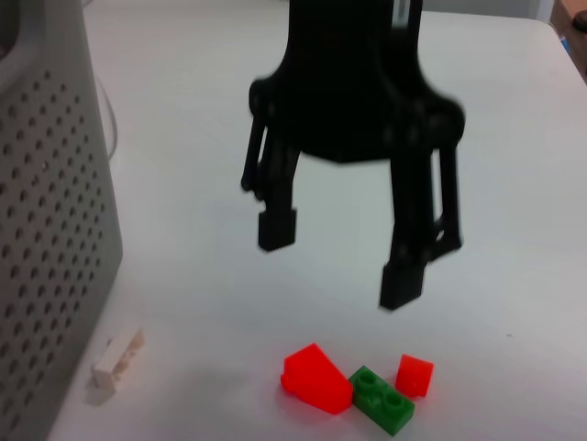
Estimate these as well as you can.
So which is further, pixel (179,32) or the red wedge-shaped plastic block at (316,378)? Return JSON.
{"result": "pixel (179,32)"}

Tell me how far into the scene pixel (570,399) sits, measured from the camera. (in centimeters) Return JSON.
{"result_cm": 28.0}

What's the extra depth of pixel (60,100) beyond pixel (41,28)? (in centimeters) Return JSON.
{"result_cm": 3.2}

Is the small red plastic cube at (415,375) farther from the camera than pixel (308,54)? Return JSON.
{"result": true}

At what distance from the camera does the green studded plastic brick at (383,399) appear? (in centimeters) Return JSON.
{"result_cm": 26.2}

